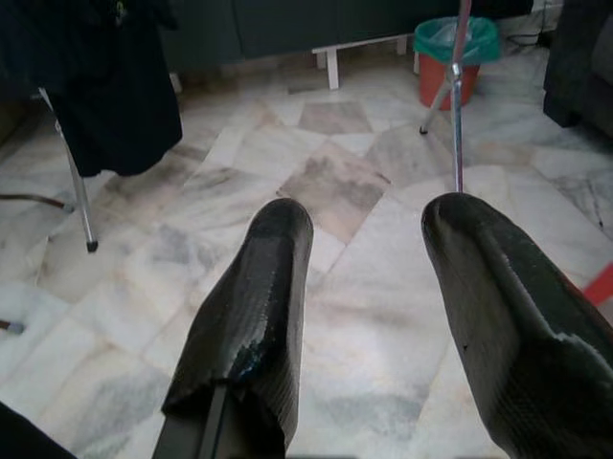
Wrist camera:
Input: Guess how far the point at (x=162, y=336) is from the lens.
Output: 87.4 cm.
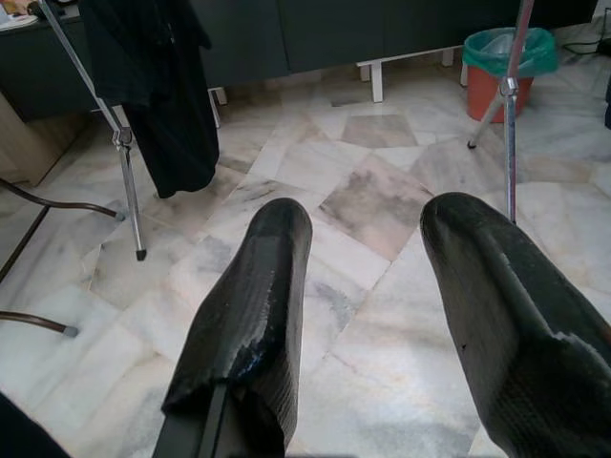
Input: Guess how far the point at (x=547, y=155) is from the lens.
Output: 119.6 cm.
